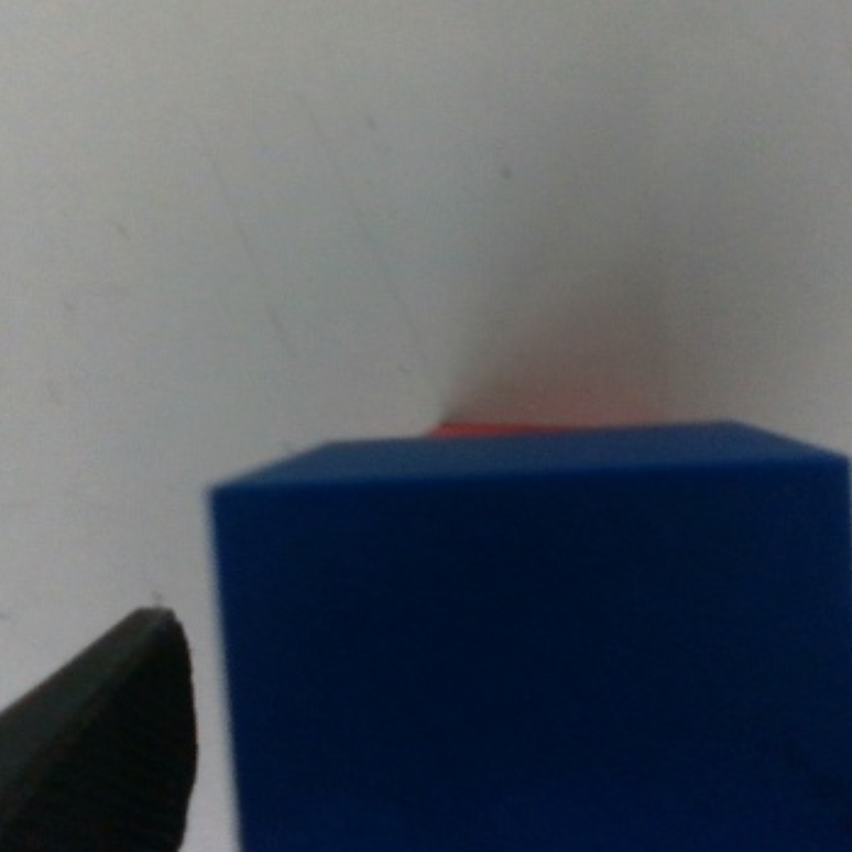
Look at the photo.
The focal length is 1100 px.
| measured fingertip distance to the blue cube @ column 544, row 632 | 10 millimetres. |
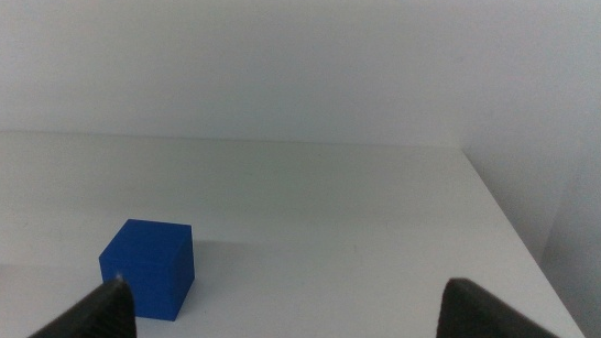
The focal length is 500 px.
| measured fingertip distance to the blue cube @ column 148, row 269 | 233 millimetres. |
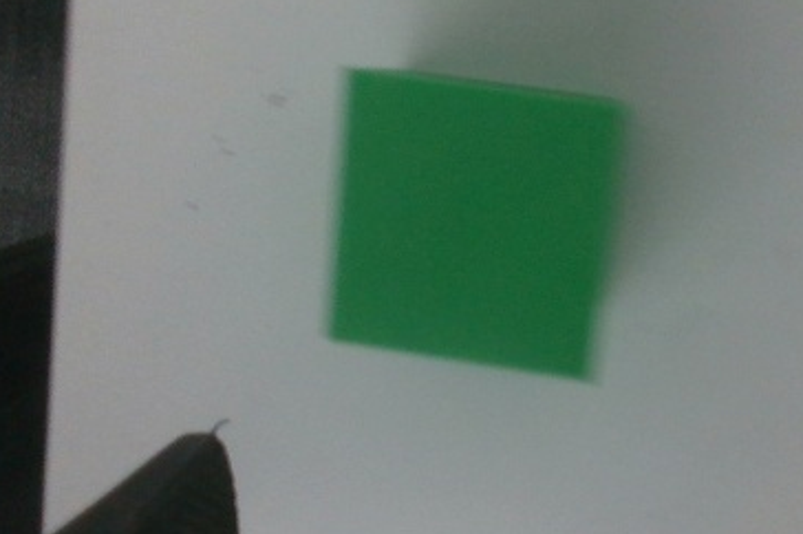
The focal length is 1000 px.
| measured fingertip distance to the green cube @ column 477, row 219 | 74 millimetres. |
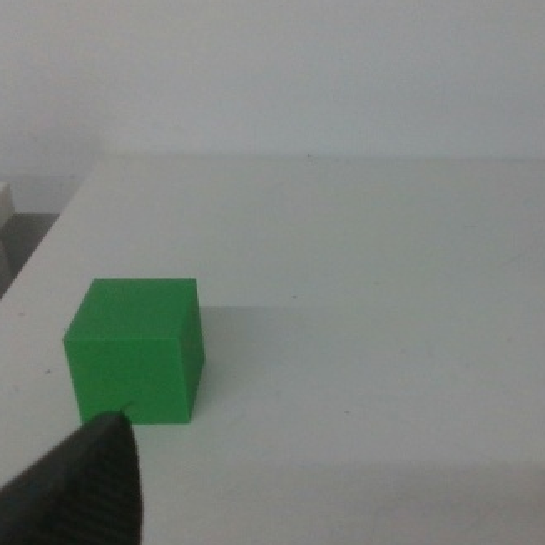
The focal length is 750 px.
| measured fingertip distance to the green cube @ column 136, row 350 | 244 millimetres. |
